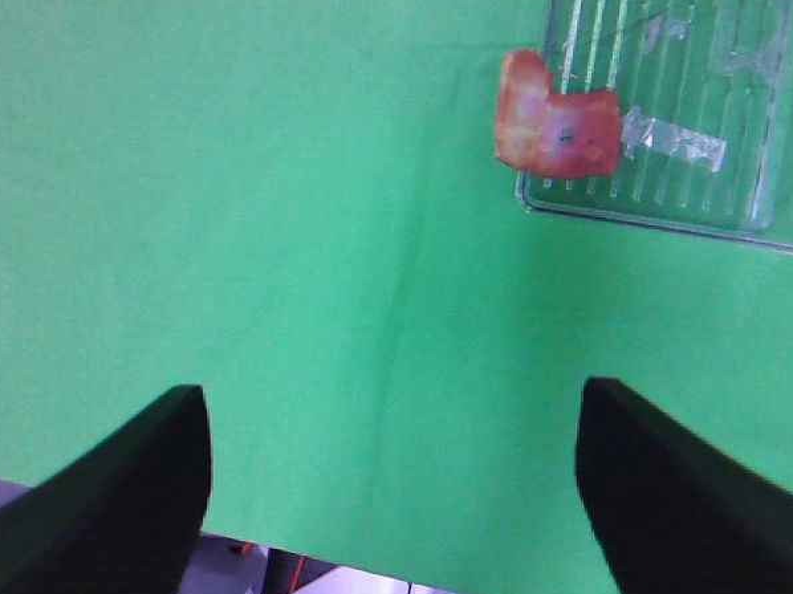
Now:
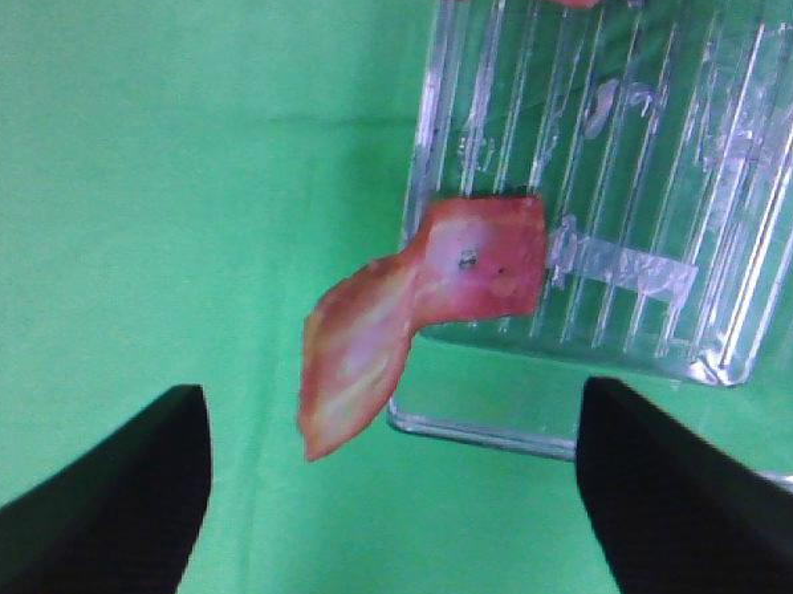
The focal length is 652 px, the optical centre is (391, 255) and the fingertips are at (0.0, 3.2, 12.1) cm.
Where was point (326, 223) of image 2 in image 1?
[466, 115]
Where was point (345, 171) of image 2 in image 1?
[481, 79]
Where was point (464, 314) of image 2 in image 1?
[565, 174]
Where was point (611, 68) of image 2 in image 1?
[657, 10]
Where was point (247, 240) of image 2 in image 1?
[409, 129]
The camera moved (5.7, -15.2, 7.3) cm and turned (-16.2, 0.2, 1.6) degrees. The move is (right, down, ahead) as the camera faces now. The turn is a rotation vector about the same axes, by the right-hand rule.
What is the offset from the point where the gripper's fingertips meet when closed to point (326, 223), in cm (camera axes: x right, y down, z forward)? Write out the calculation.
Same point in image 1: (466, 115)
Lens distortion: small
Without the rotation = (466, 115) rotated by (16.2, -0.2, -1.6) degrees = (465, -99)
Disparity in y = -99 - 223 = -322 px
Pixels from centre = -99 - 255 = -354 px
Depth = (focal length * move down - pixels from centre * move ahead) / disparity = (652 * (-15.2) - (-354) * 7.3) / (-322) = (-9910.4 - (-2584.2)) / (-322) = -7326.2 / (-322) = 22.8 cm
Right of the camera = (x - centre x) * depth / focal length = (326 - 391) * 22.8 / 652 = -2.3 cm
Down from the camera = (y - centre y) * depth / focal length = (223 - 255) * 22.8 / 652 = -1.1 cm
Offset = (right, down, depth) - fingertips = (-2.3, -1.1, 22.8) - (0.0, 3.2, 12.1) = (-2.3, -4.3, 10.7) cm
Between the fingers? no
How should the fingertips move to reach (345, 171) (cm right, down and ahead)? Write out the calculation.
Same point in image 1: (481, 79)
Lens distortion: small
Without the rotation = (481, 79) rotated by (16.2, -0.2, -1.6) degrees = (482, -144)
Disparity in y = -144 - 171 = -315 px
Pixels from centre = -144 - 255 = -399 px
Depth = (focal length * move down - pixels from centre * move ahead) / disparity = (652 * (-15.2) - (-399) * 7.3) / (-315) = (-9910.4 - (-2912.7)) / (-315) = -6997.7 / (-315) = 22.2 cm
Right of the camera = (x - centre x) * depth / focal length = (345 - 391) * 22.2 / 652 = -1.6 cm
Down from the camera = (y - centre y) * depth / focal length = (171 - 255) * 22.2 / 652 = -2.9 cm
Offset = (right, down, depth) - fingertips = (-1.6, -2.9, 22.2) - (0.0, 3.2, 12.1) = (-1.6, -6.1, 10.1) cm
Between the fingers? no
